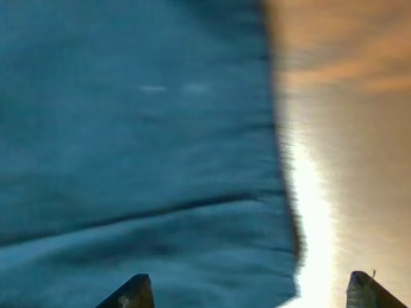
1. Is the gripper's aim off the blue fabric near (74, 129) by no more than 5 centimetres? (Y/N)
N
2. How far away along the pointing direction is the blue fabric near (74, 129) from the gripper fingertips?
13.9 centimetres
